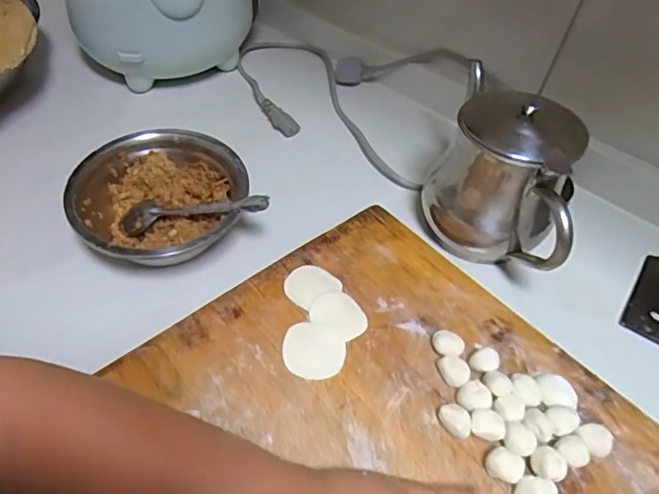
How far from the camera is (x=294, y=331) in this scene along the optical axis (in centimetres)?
44.5

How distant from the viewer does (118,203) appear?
0.525 m

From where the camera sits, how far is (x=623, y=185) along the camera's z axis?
0.608 metres

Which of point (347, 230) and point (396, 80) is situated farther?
point (396, 80)

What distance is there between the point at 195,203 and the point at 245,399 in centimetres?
20.2

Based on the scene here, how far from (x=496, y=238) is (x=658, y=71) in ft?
0.891

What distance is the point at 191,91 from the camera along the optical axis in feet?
2.337

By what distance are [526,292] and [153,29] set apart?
50.9 centimetres

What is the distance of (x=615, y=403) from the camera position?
1.475 feet

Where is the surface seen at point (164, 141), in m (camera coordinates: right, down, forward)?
(-0.181, -0.115, 0.536)

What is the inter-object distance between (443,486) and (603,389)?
16.8 cm

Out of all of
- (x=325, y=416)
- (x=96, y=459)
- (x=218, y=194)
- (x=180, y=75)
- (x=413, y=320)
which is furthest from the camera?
(x=180, y=75)

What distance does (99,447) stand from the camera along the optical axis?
0.287m

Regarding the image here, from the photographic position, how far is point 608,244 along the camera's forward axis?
57.8 cm

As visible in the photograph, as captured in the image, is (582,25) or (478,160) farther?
(582,25)

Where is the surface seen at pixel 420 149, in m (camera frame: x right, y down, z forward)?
(0.106, -0.121, 0.647)

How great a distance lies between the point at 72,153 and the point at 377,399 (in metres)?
0.451

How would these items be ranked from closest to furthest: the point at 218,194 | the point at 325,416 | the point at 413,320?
the point at 325,416, the point at 413,320, the point at 218,194

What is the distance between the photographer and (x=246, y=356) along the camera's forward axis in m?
0.426

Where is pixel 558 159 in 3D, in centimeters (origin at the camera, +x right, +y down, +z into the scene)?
(18.3, -7.4, 45.5)

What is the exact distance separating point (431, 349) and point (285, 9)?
631 mm

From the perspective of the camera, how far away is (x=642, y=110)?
2.055 feet

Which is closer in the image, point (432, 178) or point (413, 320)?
point (413, 320)
